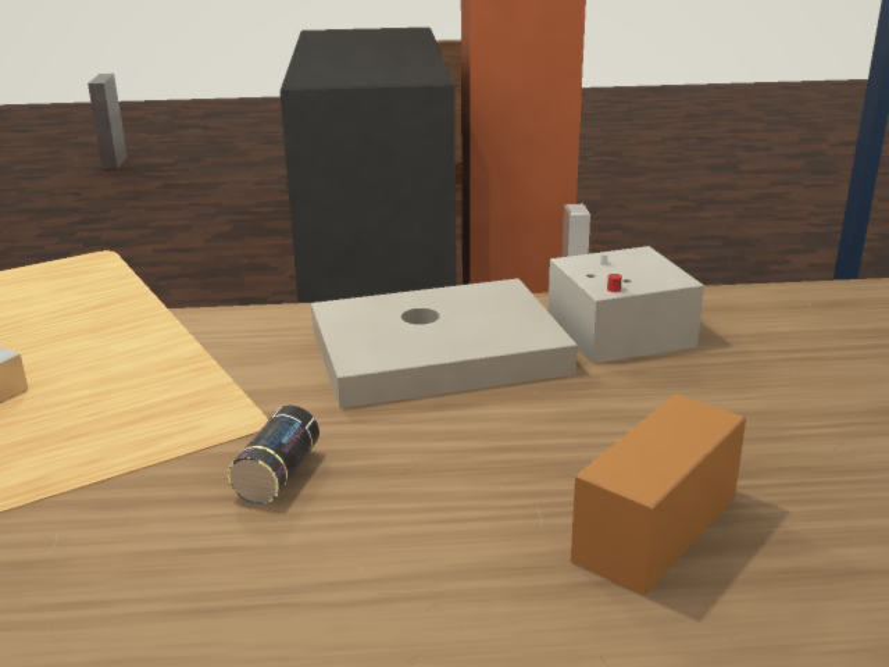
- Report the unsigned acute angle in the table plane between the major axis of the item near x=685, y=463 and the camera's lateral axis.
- approximately 51°
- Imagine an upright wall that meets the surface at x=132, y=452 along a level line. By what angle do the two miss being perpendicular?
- approximately 0°
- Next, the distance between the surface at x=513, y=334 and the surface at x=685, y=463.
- approximately 188 millimeters
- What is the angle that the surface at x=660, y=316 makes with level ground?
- approximately 90°
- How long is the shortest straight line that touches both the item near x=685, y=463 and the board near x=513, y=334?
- approximately 107 millimeters
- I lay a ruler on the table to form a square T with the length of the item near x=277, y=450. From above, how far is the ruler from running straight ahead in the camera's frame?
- approximately 74°
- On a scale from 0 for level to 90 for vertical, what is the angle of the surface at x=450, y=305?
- approximately 0°
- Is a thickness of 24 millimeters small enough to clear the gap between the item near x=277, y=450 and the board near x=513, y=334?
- yes
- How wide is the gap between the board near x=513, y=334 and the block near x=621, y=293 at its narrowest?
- approximately 12 millimeters
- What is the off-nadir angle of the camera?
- approximately 64°
